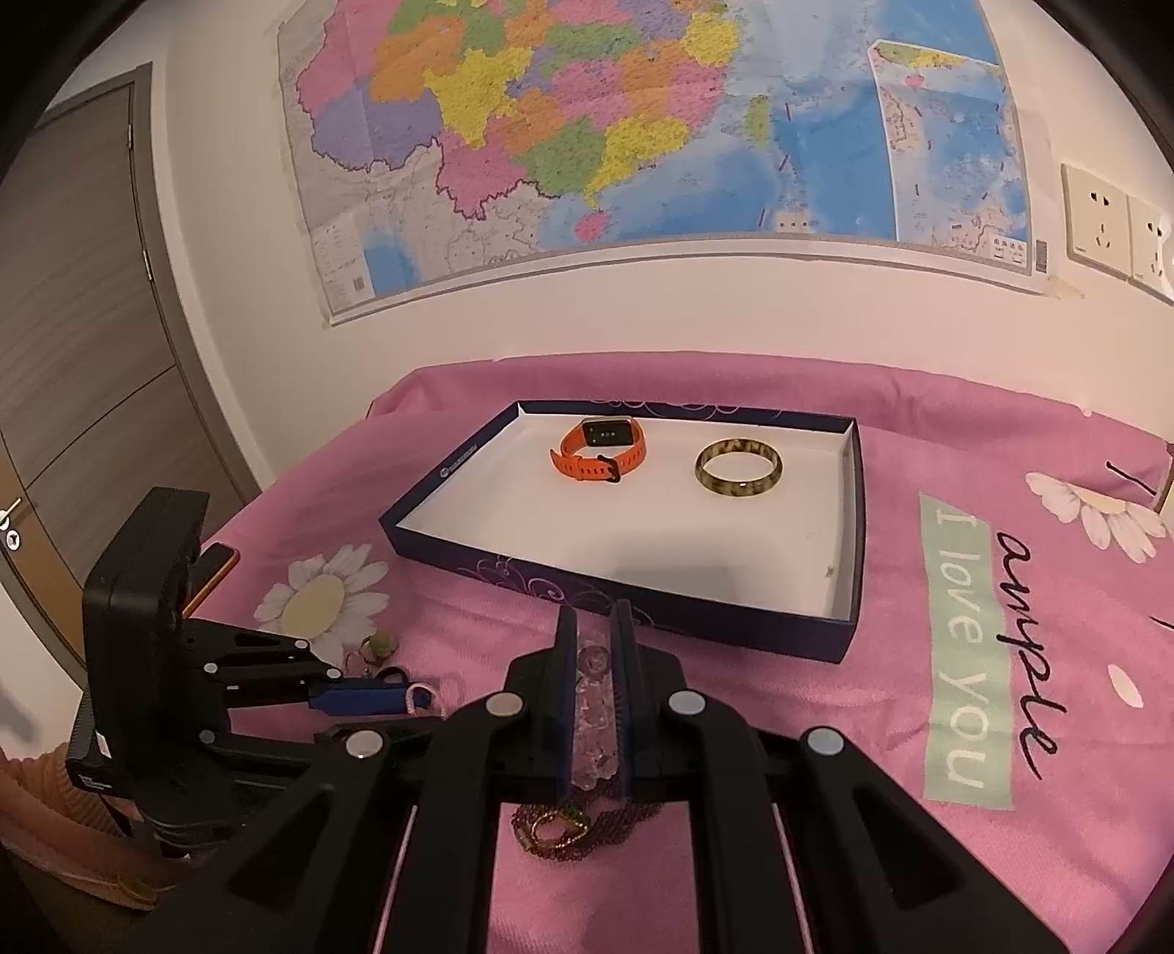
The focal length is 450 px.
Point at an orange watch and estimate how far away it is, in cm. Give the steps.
Position in the image: (596, 432)
Edges: (552, 450), (646, 450)
Apparent size = 646 - 552 = 94 px
True size ≈ 7.4 cm
Depth = focal length * true size / apparent size = 450 * 7.4 / 94 = 35.4 cm
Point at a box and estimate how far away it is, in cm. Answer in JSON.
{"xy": [768, 571], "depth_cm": 23.1}
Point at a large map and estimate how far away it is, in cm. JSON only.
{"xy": [462, 137], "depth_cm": 34.7}
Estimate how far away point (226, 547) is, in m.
0.36
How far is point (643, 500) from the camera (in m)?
0.30
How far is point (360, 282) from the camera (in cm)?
54.2
